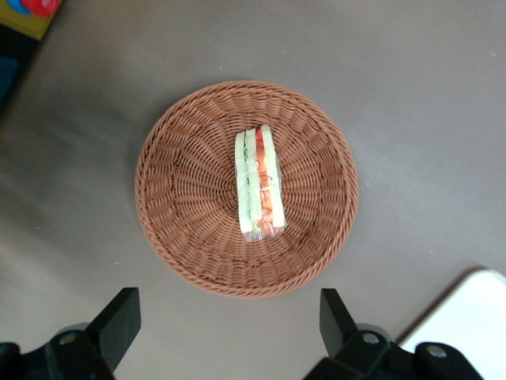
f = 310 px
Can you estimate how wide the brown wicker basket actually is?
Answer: 29.2 centimetres
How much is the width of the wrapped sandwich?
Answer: 5.0 centimetres
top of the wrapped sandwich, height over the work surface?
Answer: 13.4 centimetres
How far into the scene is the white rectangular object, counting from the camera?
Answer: 49.0 centimetres
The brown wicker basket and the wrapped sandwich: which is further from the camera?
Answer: The brown wicker basket
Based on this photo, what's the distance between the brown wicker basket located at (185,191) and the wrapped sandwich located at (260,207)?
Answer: 15.6 centimetres
